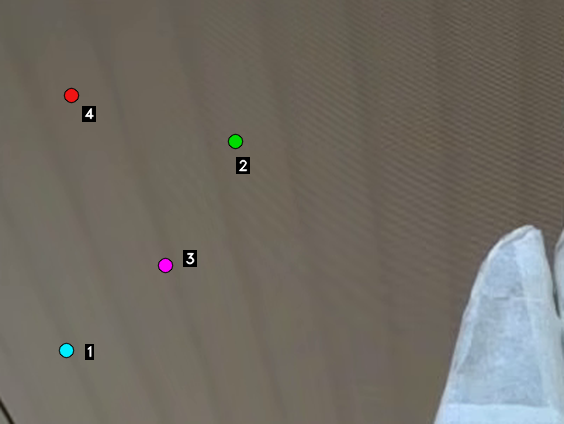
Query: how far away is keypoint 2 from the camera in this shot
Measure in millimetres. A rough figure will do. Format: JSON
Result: {"estimate_mm": 546}
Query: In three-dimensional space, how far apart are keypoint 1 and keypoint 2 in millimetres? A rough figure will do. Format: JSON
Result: {"estimate_mm": 224}
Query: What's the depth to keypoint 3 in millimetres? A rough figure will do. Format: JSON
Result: {"estimate_mm": 614}
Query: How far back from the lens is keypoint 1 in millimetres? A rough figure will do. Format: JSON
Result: {"estimate_mm": 675}
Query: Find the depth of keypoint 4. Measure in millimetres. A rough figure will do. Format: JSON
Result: {"estimate_mm": 542}
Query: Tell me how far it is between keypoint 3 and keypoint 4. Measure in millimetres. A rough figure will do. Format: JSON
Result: {"estimate_mm": 127}
